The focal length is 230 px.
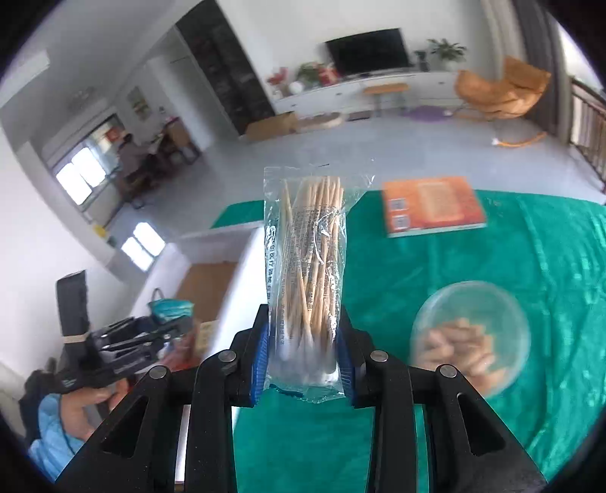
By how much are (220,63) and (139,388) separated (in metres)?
4.300

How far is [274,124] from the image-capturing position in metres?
2.790

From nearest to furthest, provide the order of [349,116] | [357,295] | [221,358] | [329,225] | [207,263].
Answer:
[221,358] < [329,225] < [357,295] < [207,263] < [349,116]

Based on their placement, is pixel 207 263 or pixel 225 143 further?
pixel 225 143

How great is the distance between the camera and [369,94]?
2.334 m

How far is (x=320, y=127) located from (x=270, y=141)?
0.768 meters

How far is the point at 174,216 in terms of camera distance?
2.640m

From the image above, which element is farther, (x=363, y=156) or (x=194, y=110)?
(x=194, y=110)

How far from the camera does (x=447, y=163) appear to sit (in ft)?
4.587

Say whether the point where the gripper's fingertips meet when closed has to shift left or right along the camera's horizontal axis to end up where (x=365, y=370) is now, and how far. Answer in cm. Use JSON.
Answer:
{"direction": "right", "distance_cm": 2.2}

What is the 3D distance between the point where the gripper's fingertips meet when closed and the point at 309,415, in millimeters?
280

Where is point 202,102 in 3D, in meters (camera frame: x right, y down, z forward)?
(-1.849, -2.806, 3.451)

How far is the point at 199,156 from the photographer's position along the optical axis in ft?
12.999

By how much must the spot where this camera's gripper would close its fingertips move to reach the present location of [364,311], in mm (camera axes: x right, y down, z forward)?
(111, 68, 252)

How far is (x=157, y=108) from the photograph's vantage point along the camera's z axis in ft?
10.279

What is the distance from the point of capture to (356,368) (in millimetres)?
73

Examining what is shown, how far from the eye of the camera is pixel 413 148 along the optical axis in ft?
5.452

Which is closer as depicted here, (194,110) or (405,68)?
(405,68)

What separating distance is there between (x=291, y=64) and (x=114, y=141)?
3.510 metres

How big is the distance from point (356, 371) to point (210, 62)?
4426mm

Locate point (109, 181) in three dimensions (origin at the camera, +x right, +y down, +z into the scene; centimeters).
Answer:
(-360.0, -131.5, 313.8)

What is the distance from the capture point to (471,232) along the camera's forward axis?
1.235ft

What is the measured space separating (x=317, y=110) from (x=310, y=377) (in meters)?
3.334

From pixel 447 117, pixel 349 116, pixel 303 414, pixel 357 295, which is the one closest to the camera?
pixel 303 414

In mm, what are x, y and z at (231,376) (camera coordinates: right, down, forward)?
(-24, 44, 71)

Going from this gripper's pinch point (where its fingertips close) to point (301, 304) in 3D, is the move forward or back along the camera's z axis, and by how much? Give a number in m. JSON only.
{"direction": "back", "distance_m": 0.028}

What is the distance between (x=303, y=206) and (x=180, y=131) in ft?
15.013
